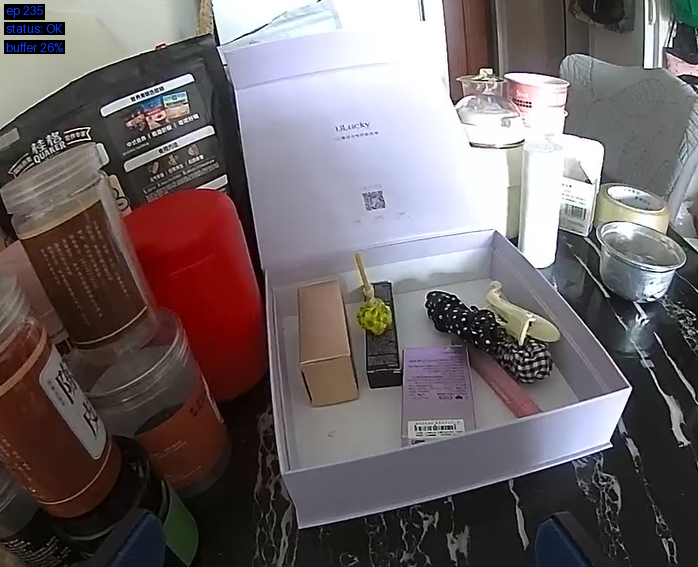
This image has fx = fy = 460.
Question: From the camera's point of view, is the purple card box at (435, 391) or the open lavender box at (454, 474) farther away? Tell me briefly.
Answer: The farther one is the purple card box.

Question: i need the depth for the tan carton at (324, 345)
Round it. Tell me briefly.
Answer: The camera is 13 inches from the tan carton at (324, 345).

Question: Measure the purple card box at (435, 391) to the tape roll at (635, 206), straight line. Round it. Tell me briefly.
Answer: I get 16 inches.

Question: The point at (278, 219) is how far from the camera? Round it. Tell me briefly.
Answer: It's roughly 17 inches from the lens.

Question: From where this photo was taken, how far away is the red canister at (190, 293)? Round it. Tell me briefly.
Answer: Close to 12 inches.

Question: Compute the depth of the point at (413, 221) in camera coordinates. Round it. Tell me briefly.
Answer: Close to 17 inches.

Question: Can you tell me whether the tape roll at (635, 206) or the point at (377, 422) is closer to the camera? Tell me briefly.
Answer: It's the point at (377, 422).

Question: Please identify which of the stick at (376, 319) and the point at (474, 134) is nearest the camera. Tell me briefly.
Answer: I'd say the stick at (376, 319).

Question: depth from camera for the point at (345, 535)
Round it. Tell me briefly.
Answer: 10 inches.

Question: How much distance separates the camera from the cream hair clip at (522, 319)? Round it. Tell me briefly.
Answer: The cream hair clip at (522, 319) sits about 13 inches away.

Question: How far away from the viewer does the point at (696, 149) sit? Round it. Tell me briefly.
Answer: Looks like 20 inches.

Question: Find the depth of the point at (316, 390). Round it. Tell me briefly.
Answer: It's 13 inches away.

